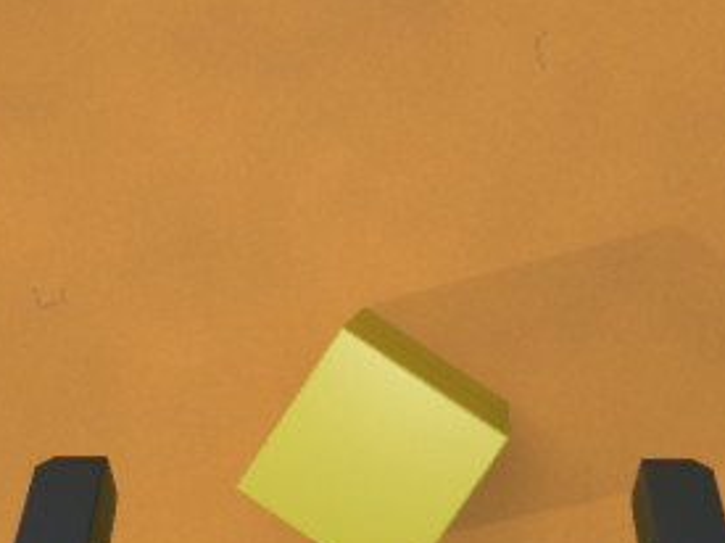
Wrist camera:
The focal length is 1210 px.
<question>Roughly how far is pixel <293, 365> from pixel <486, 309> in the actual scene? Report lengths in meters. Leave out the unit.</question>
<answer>0.031</answer>
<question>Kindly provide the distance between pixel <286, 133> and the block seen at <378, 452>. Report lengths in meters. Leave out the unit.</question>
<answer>0.054</answer>
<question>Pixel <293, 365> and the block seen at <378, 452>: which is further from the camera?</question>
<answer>pixel <293, 365></answer>
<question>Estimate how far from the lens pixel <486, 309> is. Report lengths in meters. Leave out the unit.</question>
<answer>0.184</answer>
